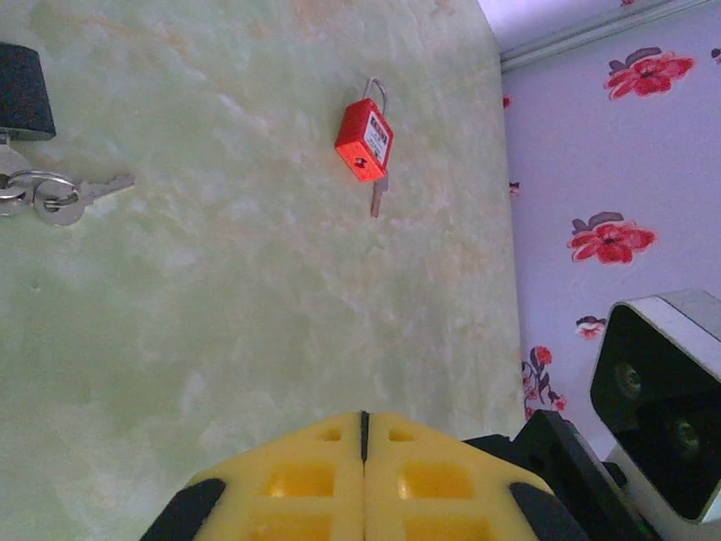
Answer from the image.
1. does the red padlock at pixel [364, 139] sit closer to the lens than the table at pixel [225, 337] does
no
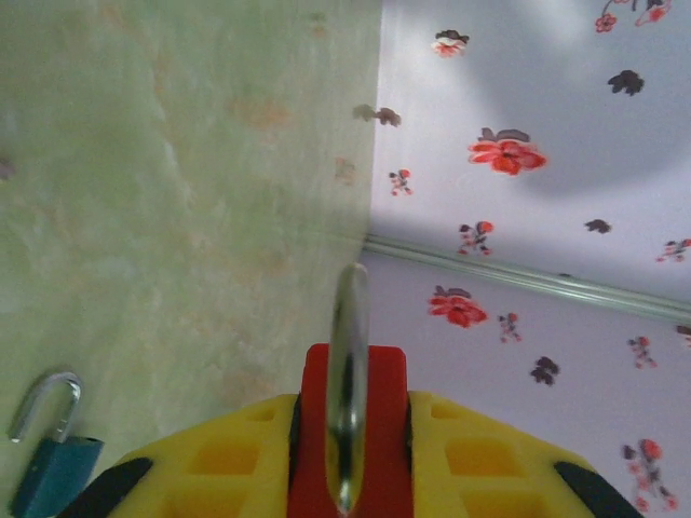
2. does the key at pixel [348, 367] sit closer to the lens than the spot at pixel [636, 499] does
yes
